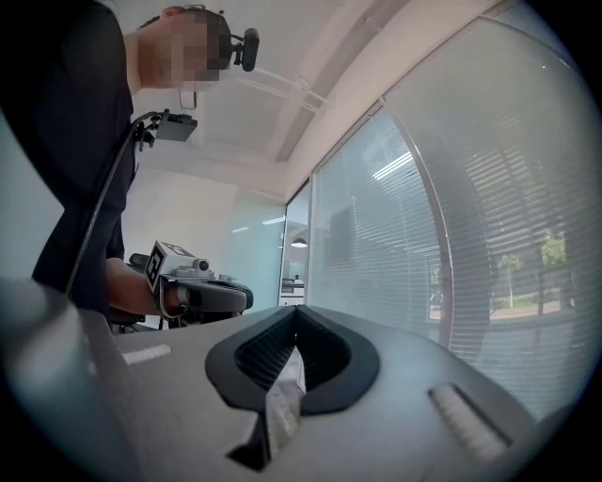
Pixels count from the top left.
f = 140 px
Question: Not the pixel distance, the real one: how far is pixel (300, 196) from pixel (330, 253)?
(1) 60.5cm (2) 112.2cm (3) 32.6cm (4) 208.1cm
Answer: 2

Question: closest to cam between pixel (330, 253) and pixel (275, 183)?
(1) pixel (275, 183) (2) pixel (330, 253)
Answer: 2

Question: From the camera, how far is pixel (324, 243)?
(1) 474.3cm (2) 110.8cm (3) 179.9cm (4) 292.1cm
Answer: 2

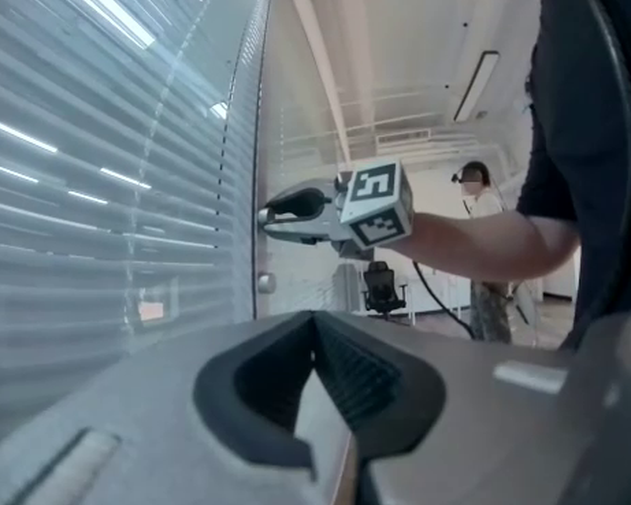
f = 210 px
Question: Not the pixel distance, the real one: how far is pixel (305, 274) from pixel (437, 134)?
(1) 334.2cm (2) 552.8cm
Answer: 1

Question: closest to cam between pixel (404, 211) and pixel (338, 300)?
(1) pixel (404, 211) (2) pixel (338, 300)
Answer: 1

Question: From the camera, how far is pixel (145, 312)?
(1) 15.3cm (2) 27.9cm
Answer: 1

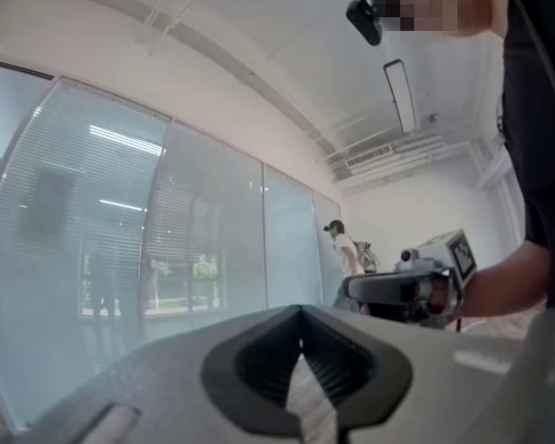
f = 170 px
Question: Not the pixel distance, the real one: how far is pixel (235, 218) from pixel (200, 280)?
(1) 84.2cm (2) 58.0cm
Answer: 2

Question: closest to cam between pixel (200, 280) and pixel (263, 186)?
(1) pixel (200, 280) (2) pixel (263, 186)
Answer: 1

Question: From the camera, how far is pixel (401, 115)?
(1) 242.9cm (2) 151.7cm
Answer: 2

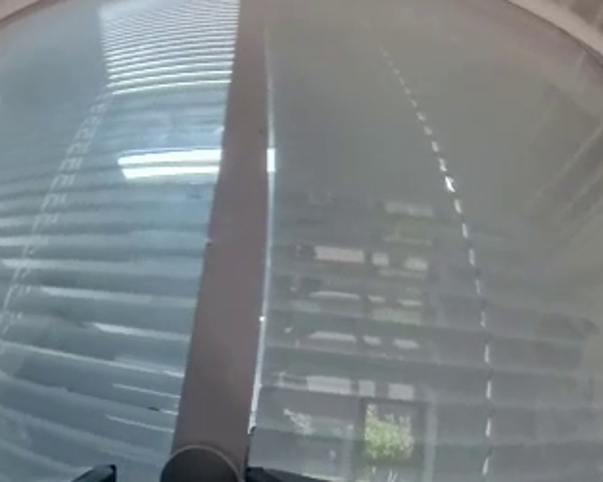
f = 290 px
Question: Not the pixel distance, the real one: how far is pixel (33, 360) from pixel (258, 116)?
(1) 20.7cm (2) 33.3cm
Answer: 1

Question: closest to cam between pixel (258, 116) and pixel (440, 208)?
(1) pixel (440, 208) (2) pixel (258, 116)
Answer: 2

Question: From the camera, how far is pixel (386, 181)?
(1) 22.5cm (2) 11.0cm
Answer: 1

